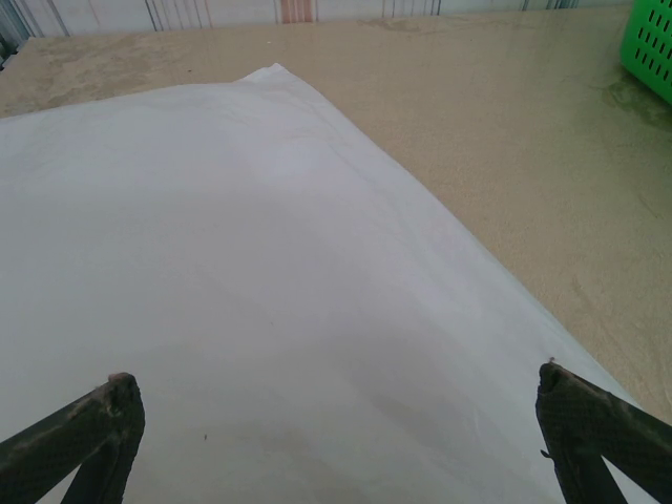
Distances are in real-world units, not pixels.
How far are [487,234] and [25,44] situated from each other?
0.42m

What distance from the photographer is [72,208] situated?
0.23 meters

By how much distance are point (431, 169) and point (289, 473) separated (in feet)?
0.57

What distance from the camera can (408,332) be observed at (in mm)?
174

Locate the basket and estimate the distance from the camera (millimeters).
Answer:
(653, 42), 261 millimeters

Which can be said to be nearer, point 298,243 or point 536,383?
point 536,383

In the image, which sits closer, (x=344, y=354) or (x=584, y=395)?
(x=584, y=395)

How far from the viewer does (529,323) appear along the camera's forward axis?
17.4 centimetres

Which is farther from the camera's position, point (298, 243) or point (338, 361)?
point (298, 243)

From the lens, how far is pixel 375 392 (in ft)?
0.52

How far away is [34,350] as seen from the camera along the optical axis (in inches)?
6.82

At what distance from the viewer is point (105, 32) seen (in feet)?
1.31

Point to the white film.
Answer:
[263,263]

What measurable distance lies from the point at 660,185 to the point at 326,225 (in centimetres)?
18.7

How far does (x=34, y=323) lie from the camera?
0.595ft

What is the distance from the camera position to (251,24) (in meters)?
0.40

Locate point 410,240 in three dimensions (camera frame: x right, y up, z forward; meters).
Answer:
(0.039, 0.004, 0.205)

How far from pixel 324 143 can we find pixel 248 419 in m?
0.17

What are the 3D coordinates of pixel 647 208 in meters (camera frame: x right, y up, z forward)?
(0.167, 0.022, 0.214)
